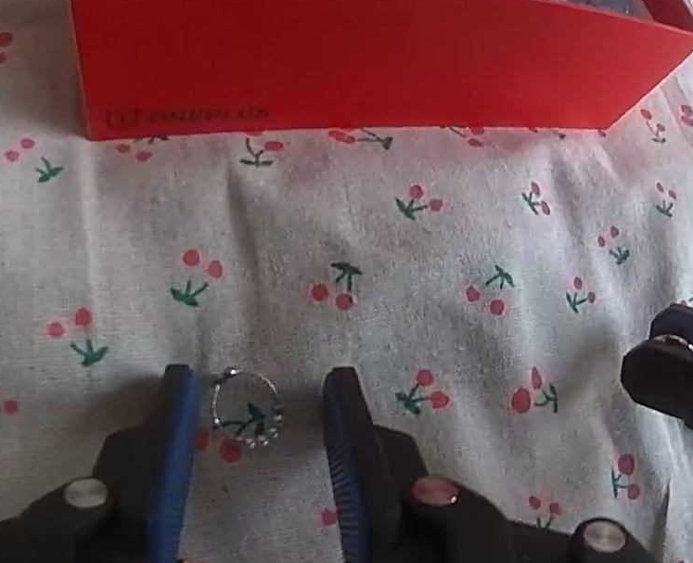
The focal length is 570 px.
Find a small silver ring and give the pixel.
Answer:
[246, 416]

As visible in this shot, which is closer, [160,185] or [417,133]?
[160,185]

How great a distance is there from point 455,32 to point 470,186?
4.6 cm

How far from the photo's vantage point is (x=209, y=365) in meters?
0.119

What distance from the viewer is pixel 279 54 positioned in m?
0.117

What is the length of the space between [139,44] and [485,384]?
11.0cm

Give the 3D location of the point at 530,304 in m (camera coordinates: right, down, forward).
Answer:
(0.049, 0.007, 0.148)

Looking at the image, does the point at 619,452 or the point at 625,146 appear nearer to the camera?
the point at 619,452

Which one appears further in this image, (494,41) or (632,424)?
(632,424)

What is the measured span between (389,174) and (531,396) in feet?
0.225

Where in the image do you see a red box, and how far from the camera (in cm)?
[377,87], 13.7 cm

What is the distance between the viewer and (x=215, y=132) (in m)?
0.140

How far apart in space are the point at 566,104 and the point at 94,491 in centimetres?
16.4

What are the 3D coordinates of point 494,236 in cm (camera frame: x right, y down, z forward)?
(4.0, -1.2, 15.2)

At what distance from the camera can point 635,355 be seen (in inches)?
5.52

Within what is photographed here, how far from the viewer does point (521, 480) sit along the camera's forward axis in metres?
0.130

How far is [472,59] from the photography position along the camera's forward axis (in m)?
0.134

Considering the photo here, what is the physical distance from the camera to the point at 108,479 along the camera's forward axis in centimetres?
7.8

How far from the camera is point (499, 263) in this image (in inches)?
5.87
